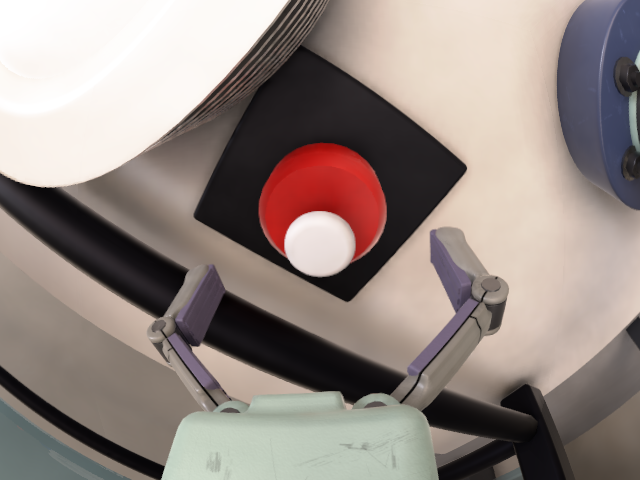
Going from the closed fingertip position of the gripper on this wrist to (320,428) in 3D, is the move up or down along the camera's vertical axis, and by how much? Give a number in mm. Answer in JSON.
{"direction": "down", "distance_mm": 26}

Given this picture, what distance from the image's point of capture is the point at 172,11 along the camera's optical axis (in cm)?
7.6

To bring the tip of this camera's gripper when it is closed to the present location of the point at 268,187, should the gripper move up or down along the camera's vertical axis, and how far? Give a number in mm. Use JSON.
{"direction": "up", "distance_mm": 36}

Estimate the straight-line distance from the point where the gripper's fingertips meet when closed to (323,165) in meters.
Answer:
0.049

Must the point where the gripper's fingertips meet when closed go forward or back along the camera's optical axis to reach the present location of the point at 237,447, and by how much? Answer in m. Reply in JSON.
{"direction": "back", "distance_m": 0.081}

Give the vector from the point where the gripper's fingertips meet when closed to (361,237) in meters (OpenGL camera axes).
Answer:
(0.022, 0.010, -0.037)

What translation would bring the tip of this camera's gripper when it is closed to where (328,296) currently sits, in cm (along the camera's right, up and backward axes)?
(0.7, -3.7, -12.3)

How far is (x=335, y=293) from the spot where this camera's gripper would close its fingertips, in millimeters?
116

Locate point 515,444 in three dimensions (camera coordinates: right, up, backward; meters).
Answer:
(0.235, -0.246, -0.264)

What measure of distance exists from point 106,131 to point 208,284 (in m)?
0.076

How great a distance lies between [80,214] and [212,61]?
0.125 metres

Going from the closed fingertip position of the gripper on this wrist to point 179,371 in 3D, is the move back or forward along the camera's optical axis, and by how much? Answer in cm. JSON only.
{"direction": "back", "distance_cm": 4.7}

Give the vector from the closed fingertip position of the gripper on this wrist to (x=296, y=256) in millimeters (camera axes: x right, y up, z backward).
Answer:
(-11, 2, -9)

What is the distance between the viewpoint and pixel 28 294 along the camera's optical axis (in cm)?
71.8

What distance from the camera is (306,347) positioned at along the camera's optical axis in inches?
6.96

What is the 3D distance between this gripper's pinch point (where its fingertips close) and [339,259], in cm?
1.3

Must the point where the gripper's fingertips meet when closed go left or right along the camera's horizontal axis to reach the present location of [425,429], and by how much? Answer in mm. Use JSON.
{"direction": "right", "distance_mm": 19}

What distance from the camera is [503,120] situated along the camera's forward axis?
0.566 ft

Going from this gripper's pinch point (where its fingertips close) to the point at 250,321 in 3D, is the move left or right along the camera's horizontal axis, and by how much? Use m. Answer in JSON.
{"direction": "left", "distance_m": 0.039}

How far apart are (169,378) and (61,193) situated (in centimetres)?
95.3
